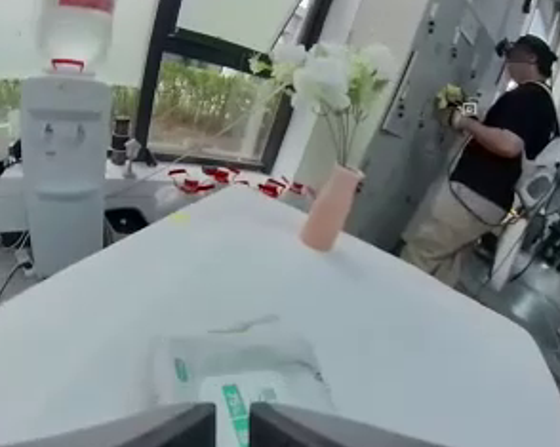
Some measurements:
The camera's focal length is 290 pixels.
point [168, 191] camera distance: 120.7 cm.
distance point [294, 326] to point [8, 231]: 145.2 cm.
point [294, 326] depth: 29.4 cm.
